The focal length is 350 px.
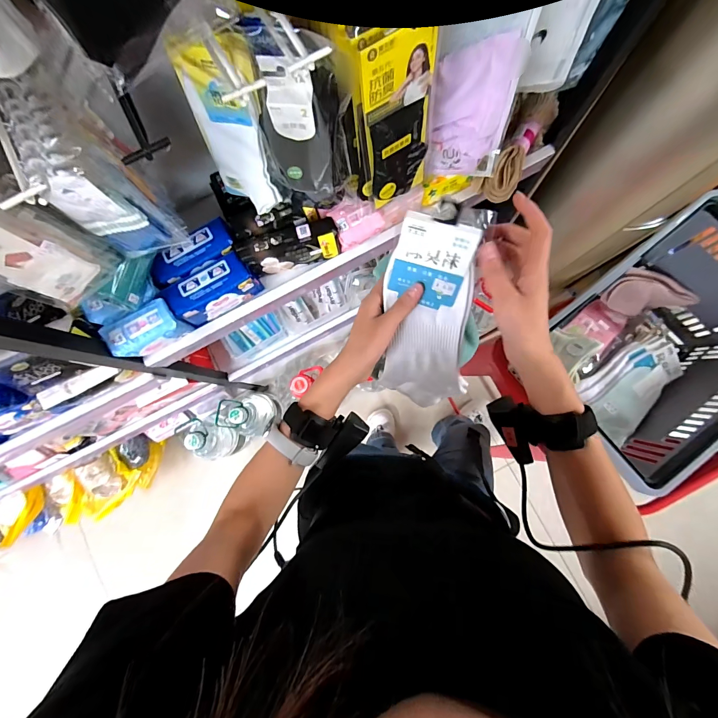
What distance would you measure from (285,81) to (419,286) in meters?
0.265

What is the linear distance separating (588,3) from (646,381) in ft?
1.899

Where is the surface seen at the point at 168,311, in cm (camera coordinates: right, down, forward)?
(-31.8, -8.0, 57.8)

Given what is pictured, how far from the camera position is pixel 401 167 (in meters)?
0.512

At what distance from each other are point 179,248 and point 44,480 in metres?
1.055

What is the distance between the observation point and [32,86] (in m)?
0.370

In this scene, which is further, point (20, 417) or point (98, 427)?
point (98, 427)

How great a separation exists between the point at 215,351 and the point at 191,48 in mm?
799

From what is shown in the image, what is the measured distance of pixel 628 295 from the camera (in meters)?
0.684

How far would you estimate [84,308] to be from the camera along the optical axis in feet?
1.892

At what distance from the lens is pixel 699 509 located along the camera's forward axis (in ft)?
4.552

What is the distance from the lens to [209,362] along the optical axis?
40.27 inches

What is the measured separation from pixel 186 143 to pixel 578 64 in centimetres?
65.0

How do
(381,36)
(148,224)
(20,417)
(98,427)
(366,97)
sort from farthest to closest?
1. (98,427)
2. (20,417)
3. (148,224)
4. (366,97)
5. (381,36)

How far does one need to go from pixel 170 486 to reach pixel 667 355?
1.683 m

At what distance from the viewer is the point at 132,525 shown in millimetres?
1420

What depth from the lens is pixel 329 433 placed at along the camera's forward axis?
389 mm

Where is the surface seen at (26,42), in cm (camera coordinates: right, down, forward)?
(-24.2, -23.1, 25.3)

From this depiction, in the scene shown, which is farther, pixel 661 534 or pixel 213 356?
pixel 661 534

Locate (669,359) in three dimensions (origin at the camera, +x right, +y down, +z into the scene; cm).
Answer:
(56.9, 0.1, 63.4)

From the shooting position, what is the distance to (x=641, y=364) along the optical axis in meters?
0.636

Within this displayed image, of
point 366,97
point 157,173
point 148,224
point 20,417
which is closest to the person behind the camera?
point 366,97

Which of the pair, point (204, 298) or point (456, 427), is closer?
point (204, 298)
